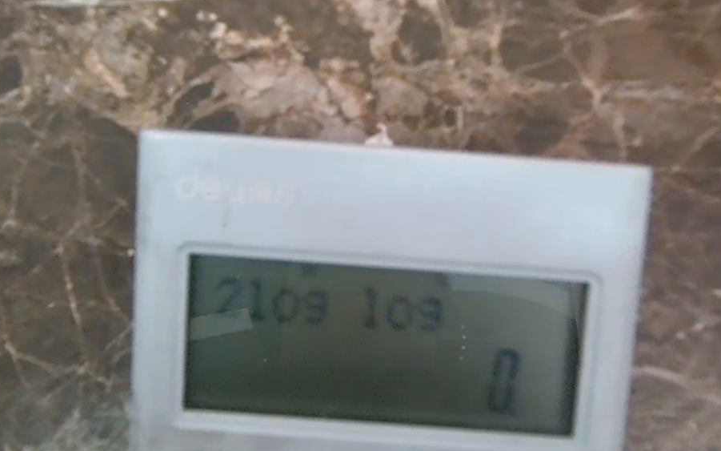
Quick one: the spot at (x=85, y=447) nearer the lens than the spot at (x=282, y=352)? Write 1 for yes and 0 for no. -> 0
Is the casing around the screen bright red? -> No, it's a pale bluish grey.
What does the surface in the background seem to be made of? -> It seems to be made of brown marble or a similar veined stone.
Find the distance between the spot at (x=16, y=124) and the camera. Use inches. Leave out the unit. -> 3.7
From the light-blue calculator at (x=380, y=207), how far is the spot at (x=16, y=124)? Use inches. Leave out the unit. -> 2.7
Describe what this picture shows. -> A blurry view of the top part of a pale calculator with a dark display, lying on a brown, veined, marble-like surface.
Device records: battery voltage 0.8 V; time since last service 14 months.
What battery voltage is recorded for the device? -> The recorded battery voltage is 0.8 V.
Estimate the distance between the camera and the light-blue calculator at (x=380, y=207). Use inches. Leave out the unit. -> 3.0
